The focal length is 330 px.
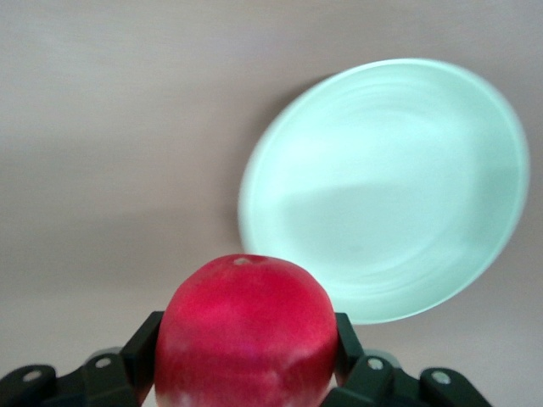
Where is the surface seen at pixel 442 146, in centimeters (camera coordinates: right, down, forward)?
(13.7, -4.7, 26.4)

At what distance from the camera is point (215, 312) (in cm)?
11.5

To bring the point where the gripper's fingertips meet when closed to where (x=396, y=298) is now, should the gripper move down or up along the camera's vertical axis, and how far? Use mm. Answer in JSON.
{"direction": "down", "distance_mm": 28}

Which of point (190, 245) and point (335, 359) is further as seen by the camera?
point (190, 245)

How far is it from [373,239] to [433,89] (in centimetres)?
13.0

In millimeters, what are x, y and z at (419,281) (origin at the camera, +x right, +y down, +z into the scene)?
(135, 72, 303)

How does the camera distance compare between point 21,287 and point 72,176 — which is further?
point 21,287

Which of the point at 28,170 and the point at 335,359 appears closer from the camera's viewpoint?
the point at 335,359

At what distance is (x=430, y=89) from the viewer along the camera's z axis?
0.239 metres

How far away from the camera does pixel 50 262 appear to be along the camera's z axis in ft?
0.942

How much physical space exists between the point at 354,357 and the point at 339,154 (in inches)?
6.88

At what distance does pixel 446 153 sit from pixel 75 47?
29.0 centimetres

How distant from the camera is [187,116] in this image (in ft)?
0.814

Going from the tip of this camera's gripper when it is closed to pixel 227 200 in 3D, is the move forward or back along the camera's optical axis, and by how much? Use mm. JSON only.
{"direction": "forward", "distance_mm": 111}

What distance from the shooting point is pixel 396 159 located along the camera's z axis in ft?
0.874

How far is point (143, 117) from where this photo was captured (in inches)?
9.71

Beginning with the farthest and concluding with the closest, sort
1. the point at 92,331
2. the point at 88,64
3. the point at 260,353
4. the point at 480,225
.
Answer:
the point at 92,331, the point at 480,225, the point at 88,64, the point at 260,353

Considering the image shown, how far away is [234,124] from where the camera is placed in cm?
25.2

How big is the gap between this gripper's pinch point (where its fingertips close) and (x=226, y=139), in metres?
0.146

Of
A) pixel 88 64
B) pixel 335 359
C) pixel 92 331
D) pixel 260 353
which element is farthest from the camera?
pixel 92 331

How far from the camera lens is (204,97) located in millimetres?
244

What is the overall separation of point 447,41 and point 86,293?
0.368 m

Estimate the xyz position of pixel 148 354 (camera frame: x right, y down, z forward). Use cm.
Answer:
(-4.9, 5.9, 12.9)

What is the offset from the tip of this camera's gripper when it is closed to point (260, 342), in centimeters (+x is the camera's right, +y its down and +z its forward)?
(0.7, -1.4, -5.4)

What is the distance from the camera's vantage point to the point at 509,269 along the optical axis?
31.6 centimetres

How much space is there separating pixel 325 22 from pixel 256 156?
10.6cm

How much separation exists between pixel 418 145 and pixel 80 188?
0.276m
